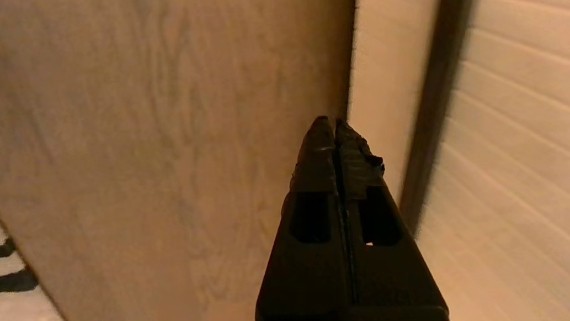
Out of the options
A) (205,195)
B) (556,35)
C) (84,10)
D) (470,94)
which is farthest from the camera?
(205,195)

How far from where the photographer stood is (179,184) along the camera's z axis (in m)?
0.54

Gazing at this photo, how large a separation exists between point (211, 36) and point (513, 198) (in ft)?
1.22

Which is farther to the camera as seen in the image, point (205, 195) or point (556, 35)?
point (205, 195)

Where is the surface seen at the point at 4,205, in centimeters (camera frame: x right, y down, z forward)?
(-36.2, 5.8, 47.1)

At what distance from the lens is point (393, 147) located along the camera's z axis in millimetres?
340

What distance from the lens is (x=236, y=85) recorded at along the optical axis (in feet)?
1.60

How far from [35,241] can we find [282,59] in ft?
1.42

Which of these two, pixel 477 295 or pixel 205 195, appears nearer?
pixel 477 295

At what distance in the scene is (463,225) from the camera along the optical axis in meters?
0.26

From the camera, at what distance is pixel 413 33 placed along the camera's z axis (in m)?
0.28

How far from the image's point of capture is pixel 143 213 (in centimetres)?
54.9

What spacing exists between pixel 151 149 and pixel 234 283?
1.130 feet

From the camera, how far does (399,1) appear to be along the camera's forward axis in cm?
28.8

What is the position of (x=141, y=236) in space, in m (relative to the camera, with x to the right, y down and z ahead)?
(-0.226, 0.120, 0.572)

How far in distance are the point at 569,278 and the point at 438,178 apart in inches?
4.33

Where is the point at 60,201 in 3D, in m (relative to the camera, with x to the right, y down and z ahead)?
(-0.306, 0.056, 0.495)

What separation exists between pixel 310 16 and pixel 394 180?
0.843 feet

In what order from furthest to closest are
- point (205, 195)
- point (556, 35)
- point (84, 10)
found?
1. point (205, 195)
2. point (84, 10)
3. point (556, 35)

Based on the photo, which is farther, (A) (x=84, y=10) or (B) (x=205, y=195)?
(B) (x=205, y=195)

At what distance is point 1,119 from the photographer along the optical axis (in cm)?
41.7

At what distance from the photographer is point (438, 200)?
0.940ft

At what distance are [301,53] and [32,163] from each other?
1.231 ft
